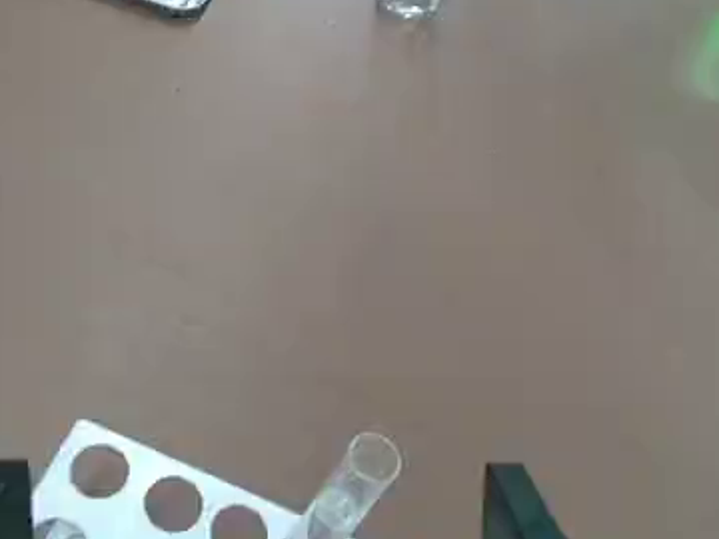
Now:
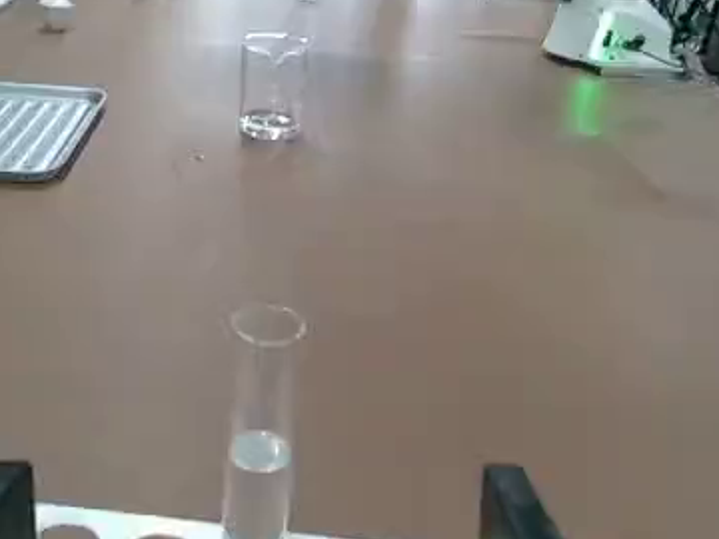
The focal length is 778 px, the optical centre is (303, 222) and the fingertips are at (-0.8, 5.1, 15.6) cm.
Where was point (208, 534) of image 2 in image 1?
[280, 517]
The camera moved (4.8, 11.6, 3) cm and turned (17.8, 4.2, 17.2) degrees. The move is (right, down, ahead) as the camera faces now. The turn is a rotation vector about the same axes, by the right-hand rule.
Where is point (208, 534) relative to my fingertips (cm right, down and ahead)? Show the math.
Match in image 1: (280, 517)
Lens distortion: small
Corrected for the turn = (280, 517) rotated by (-17.8, -4.2, -17.2) degrees = (360, 840)
Shift in y = 840 - 534 = 306 px
Pixels from centre = 840 - 222 = 618 px
Depth = (focal length * move down - pixels from centre * move ahead) / shift = (778 * 11.6 - 618 * 3) / 306 = (9024.8 - 1854) / 306 = 7170.8 / 306 = 23.4 cm
Right of the camera = (x - centre x) * depth / focal length = (208 - 303) * 23.4 / 778 = -2.9 cm
Down from the camera = (y - centre y) * depth / focal length = (534 - 222) * 23.4 / 778 = 9.4 cm
From the fingertips = (right, down, depth) - fingertips = (-2.9, 9.4, 23.4) - (-0.8, 5.1, 15.6) = (-2.1, 4.3, 7.8) cm
Between the fingers? no
